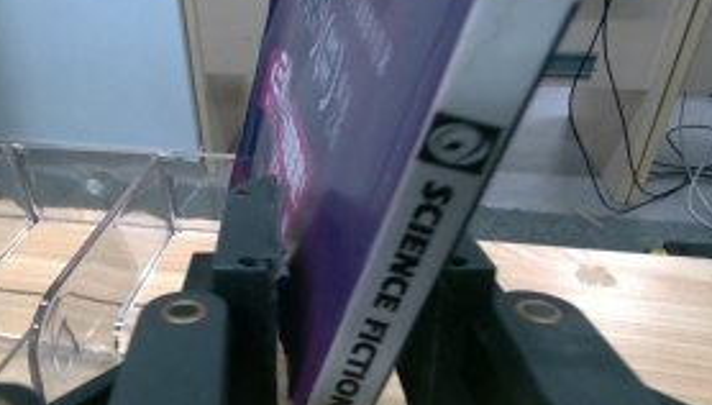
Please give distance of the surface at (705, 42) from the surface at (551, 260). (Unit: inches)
Roughly 50.8 inches

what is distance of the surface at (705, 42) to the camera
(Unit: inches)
Roughly 56.5 inches

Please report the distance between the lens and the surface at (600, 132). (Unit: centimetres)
Roughly 165.3 centimetres

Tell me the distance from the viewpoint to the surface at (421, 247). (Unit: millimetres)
Roughly 61 millimetres

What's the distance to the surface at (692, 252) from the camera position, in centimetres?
Roughly 156.0 centimetres

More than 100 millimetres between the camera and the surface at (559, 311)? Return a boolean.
False

